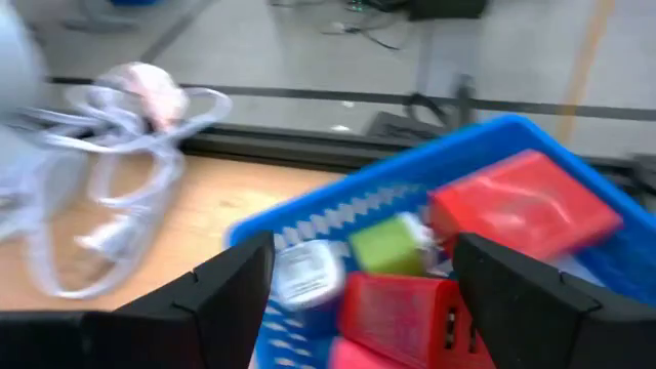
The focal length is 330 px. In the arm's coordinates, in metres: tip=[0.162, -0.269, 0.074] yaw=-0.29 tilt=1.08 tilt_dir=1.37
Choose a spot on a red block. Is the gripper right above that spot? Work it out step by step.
Red block: pixel (404, 317)
Where the gripper would land: (366, 274)
Gap right in the picture ≈ 0.011 m
Gap up in the picture ≈ -0.019 m
Picture right, in the arm's axes = (cos(yaw), sin(yaw)) = (cos(-0.29), sin(-0.29)) = (0.958, -0.286)
Picture up, in the arm's axes = (-sin(yaw), cos(yaw)) = (0.286, 0.958)
Move = gap right · picture right + gap up · picture up = 0.011 · (0.958, -0.286) + (-0.019) · (0.286, 0.958) = (0.005, -0.021) m
Goal = tip + move = (0.162, -0.269) + (0.005, -0.021) = (0.167, -0.290) m
Length of the move = √(0.005² + (-0.021)²) = 0.022 m
Lined up (within 0.02 m)? 0.022 ≥ 0.02, so no
